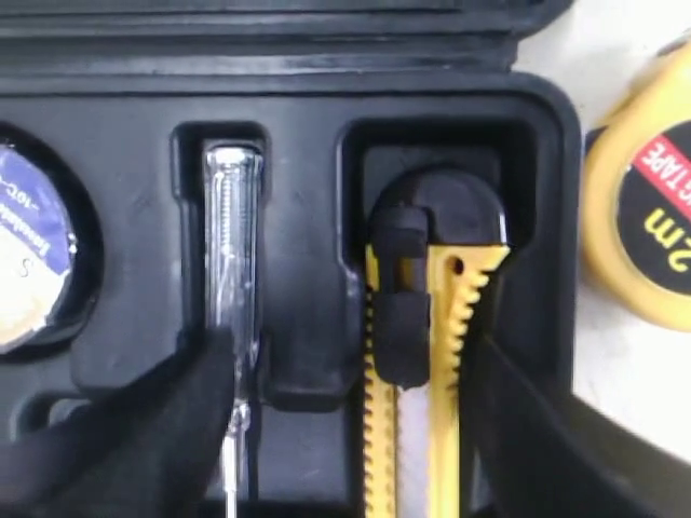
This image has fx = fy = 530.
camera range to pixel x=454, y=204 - 128 millimeters
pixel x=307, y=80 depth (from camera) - 119 millimeters
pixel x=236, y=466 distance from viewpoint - 136 millimeters
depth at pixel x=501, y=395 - 103 millimeters
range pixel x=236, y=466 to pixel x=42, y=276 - 66 millimeters
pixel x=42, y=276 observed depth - 125 millimeters
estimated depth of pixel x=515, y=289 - 124 millimeters
